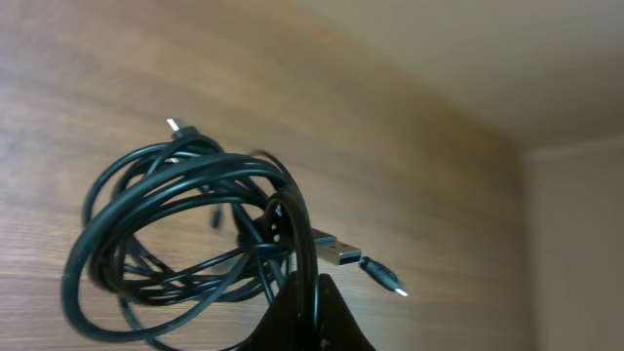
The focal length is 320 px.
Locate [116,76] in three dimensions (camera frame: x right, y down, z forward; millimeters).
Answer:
(-196, -100, 314)

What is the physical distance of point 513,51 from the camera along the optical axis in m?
0.49

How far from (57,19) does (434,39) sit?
477 millimetres

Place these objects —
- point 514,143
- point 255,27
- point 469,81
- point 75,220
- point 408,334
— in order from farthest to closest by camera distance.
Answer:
point 514,143, point 469,81, point 408,334, point 255,27, point 75,220

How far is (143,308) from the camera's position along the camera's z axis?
29.3 cm

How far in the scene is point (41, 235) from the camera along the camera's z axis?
0.854 ft

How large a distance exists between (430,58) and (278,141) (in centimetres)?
31.7

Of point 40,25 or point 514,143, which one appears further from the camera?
point 514,143

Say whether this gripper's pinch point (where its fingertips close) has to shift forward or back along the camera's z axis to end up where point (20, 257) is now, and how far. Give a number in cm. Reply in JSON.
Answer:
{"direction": "forward", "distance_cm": 15.5}

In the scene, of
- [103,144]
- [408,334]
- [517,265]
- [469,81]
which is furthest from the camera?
[517,265]

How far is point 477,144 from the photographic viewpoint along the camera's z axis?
0.70 meters

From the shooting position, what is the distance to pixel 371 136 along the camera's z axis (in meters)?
0.51

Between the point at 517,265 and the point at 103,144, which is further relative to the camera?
the point at 517,265

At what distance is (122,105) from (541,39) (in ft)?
1.87

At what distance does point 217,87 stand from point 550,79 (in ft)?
1.85

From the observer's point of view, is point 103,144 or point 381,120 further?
point 381,120

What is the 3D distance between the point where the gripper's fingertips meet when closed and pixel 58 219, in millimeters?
277

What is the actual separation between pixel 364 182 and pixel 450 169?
243 millimetres

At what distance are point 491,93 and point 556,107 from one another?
148 millimetres

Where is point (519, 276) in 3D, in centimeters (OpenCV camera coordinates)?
(46.8, 22.6, 70.9)

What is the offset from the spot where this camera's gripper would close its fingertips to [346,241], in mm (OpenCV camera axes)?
(49, 57, 349)

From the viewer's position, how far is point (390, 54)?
53.6cm

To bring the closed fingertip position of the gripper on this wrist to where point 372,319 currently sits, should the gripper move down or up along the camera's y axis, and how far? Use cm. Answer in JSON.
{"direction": "down", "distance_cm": 16.8}

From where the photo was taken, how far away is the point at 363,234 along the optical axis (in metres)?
0.46

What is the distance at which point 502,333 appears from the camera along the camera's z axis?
63.1 cm

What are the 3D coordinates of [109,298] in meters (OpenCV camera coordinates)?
(-0.180, 0.109, 0.278)

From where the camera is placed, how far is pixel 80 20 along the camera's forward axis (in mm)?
304
